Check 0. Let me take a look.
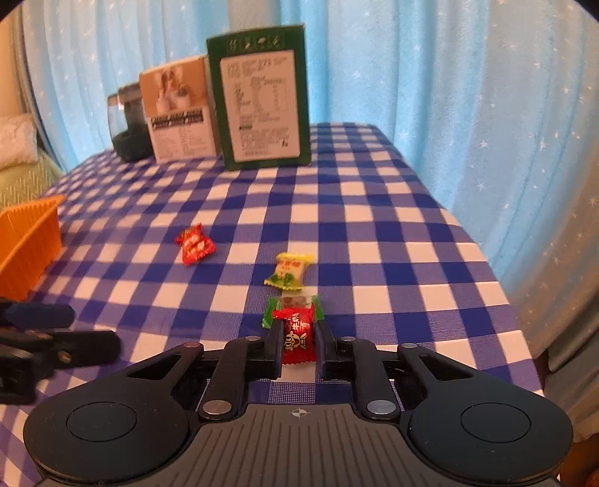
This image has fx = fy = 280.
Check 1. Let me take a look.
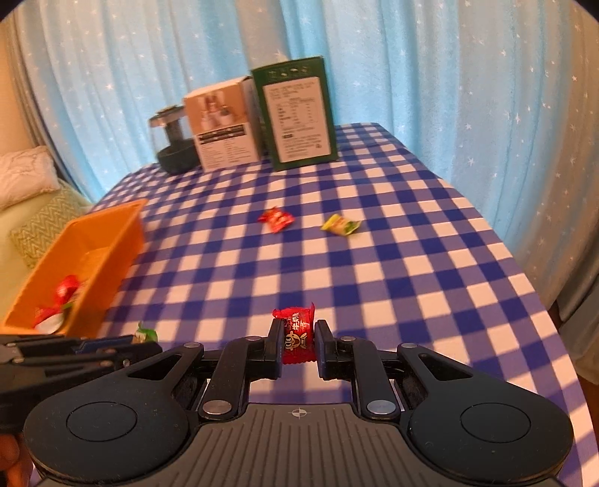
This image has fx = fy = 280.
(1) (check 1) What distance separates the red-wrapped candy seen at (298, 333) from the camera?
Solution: Estimated at 13.7 centimeters.
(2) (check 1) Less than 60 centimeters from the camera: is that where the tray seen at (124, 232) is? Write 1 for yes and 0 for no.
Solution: 1
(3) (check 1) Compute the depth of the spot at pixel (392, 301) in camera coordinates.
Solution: Looks like 26.2 centimeters.
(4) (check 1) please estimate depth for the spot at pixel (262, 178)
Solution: Depth: 49.5 centimeters.
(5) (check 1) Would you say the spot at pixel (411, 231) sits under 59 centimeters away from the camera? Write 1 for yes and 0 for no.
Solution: 1
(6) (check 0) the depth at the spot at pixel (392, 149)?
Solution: Approximately 43.4 centimeters.
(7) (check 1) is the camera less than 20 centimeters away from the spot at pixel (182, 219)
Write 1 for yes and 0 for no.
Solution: 0
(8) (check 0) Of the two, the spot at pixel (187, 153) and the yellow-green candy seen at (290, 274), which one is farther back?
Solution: The farther one is the spot at pixel (187, 153).
